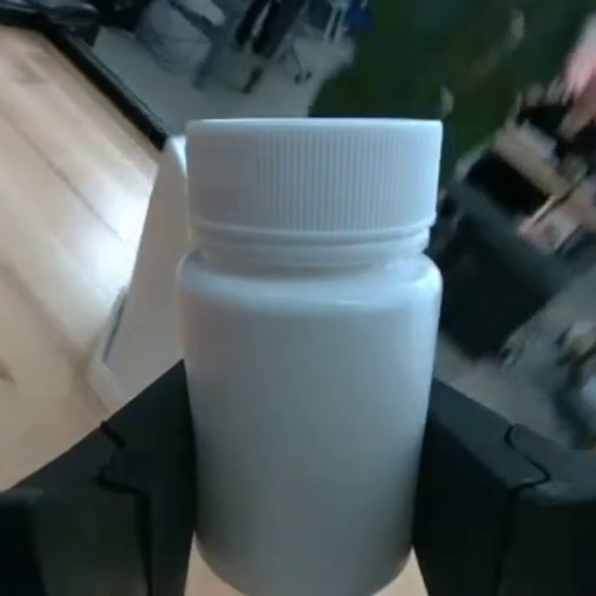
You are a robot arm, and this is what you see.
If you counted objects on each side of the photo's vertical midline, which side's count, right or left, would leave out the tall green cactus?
left
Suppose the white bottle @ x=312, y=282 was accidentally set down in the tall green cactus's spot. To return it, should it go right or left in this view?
left
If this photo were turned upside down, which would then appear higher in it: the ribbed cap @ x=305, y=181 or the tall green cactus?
the ribbed cap
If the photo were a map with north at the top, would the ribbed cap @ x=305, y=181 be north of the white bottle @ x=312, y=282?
yes
